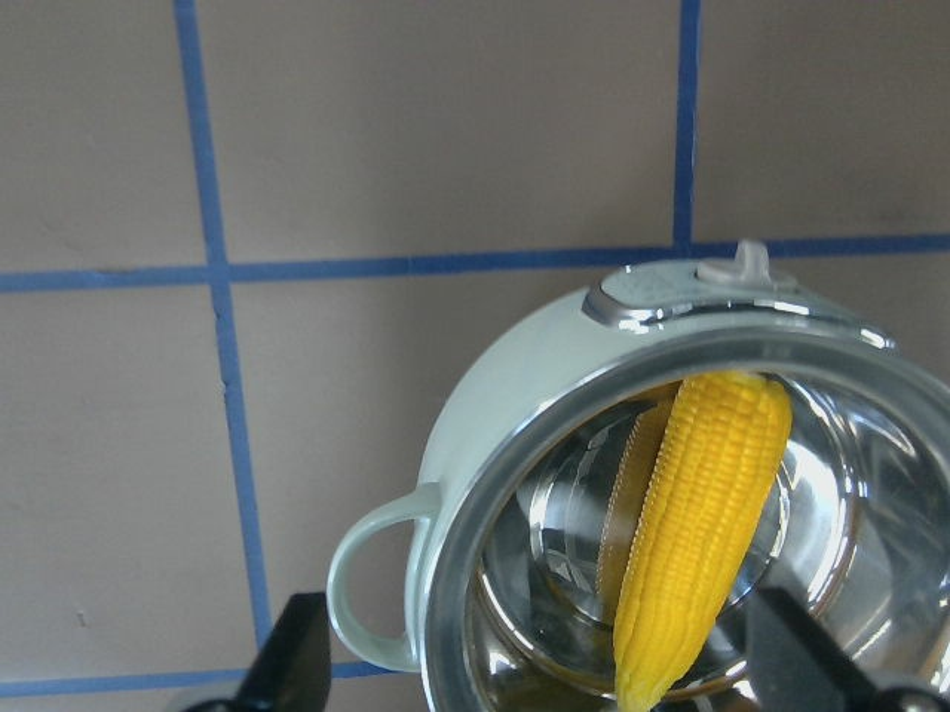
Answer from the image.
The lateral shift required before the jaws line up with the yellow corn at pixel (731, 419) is 91 millimetres to the right.
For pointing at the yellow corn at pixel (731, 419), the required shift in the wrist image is up.
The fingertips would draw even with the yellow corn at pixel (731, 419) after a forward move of 125 millimetres.
